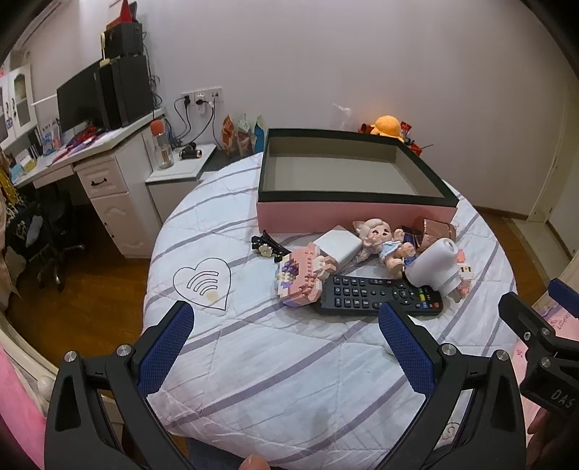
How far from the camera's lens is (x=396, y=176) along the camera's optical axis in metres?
0.386

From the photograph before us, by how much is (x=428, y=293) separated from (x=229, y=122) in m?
1.163

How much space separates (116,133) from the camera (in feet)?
2.269

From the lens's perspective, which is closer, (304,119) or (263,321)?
(263,321)

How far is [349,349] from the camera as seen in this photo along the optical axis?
17.0 centimetres

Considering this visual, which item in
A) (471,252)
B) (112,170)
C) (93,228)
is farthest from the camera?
(93,228)

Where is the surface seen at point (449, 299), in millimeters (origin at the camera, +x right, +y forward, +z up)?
(188, 196, -70)

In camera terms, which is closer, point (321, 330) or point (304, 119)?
point (321, 330)

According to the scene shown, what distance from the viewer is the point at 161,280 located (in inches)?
8.55

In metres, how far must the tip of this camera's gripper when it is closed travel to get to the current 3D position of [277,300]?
0.079

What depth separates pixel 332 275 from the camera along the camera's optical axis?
0.711 ft

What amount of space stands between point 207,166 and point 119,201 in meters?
0.486

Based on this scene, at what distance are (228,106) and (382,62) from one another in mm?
897

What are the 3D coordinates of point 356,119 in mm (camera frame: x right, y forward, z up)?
(413, 1091, 676)

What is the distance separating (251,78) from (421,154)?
1.158 m

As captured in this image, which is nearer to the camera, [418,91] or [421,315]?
[421,315]

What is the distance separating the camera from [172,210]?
42.83 inches

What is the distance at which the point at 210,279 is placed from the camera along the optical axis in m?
0.220

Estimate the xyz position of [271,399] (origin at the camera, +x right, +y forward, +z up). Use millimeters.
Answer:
(-10, 139, -124)

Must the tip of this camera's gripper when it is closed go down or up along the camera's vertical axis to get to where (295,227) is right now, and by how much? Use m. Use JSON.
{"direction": "up", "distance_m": 0.047}

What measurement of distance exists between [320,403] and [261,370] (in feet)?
0.182

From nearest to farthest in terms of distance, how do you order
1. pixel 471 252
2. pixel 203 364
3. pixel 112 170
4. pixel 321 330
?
pixel 203 364
pixel 321 330
pixel 471 252
pixel 112 170

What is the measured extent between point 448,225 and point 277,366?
0.255 metres

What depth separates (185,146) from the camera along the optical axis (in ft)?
3.831

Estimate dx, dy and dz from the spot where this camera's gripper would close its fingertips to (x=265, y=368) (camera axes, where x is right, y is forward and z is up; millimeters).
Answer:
(-15, 27, -71)

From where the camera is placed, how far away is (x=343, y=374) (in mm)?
153

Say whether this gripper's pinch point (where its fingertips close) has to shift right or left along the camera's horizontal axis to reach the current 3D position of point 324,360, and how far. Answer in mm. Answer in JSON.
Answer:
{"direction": "right", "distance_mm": 34}
